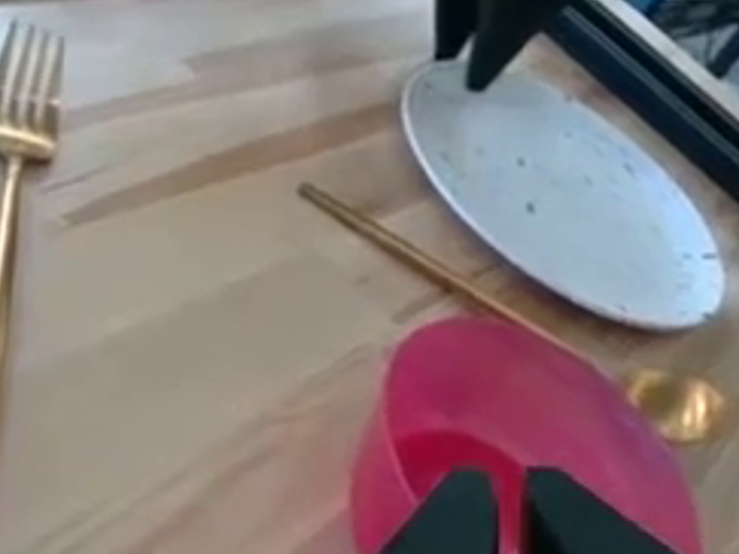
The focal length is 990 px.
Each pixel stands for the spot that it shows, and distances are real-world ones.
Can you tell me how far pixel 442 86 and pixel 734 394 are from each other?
23.7 cm

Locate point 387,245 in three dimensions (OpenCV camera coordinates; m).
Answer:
(0.009, -0.014, 0.436)

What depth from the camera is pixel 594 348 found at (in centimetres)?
45.6

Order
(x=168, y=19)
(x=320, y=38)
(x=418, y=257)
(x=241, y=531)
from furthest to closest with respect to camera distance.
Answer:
(x=320, y=38) → (x=168, y=19) → (x=418, y=257) → (x=241, y=531)

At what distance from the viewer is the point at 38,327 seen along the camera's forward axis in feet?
1.04

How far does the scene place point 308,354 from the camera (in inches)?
14.30

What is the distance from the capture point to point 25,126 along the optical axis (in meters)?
0.38

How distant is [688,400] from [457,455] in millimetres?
150

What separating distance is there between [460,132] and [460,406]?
8.71 inches

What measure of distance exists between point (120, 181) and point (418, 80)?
0.741 feet

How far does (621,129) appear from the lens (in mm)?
665

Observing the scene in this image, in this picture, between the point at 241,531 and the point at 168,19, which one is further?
the point at 168,19

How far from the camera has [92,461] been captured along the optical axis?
0.29m

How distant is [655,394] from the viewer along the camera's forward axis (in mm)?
444

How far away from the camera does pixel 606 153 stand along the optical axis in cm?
61.1

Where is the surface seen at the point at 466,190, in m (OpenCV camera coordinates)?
(0.050, -0.043, 0.502)

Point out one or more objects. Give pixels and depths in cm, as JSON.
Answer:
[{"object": "bowl", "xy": [518, 442], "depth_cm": 36.9}]
